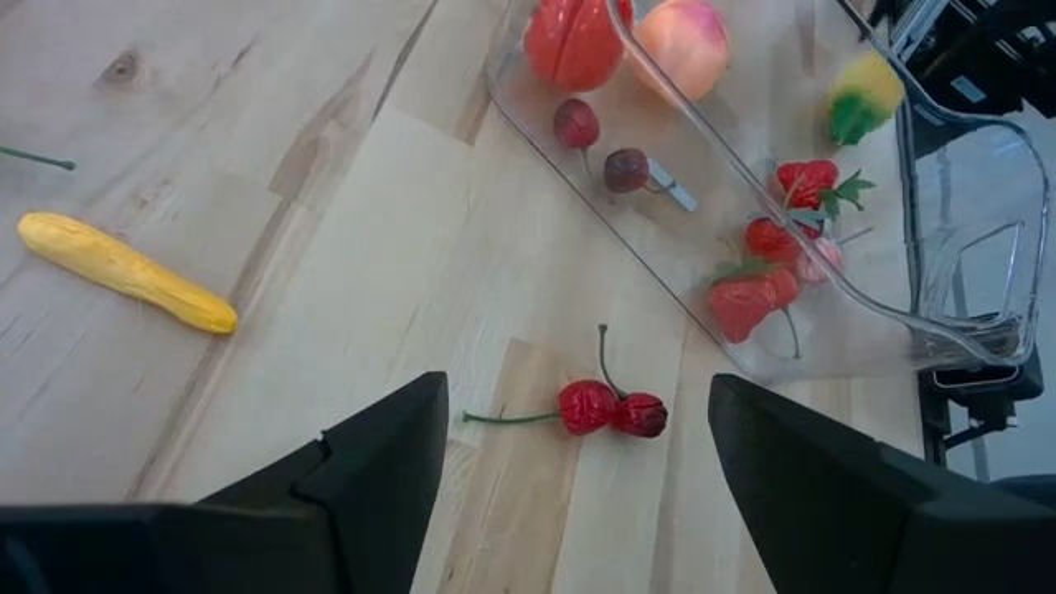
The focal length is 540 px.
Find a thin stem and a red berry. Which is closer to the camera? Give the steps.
Thin stem: at (68, 165), depth: about 17.7 cm
Red berry: at (578, 129), depth: about 26.1 cm
Depths: 17.7 < 26.1
Closer to the camera: thin stem
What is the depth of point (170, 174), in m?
0.190
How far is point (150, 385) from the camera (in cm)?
16.8
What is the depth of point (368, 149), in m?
0.227
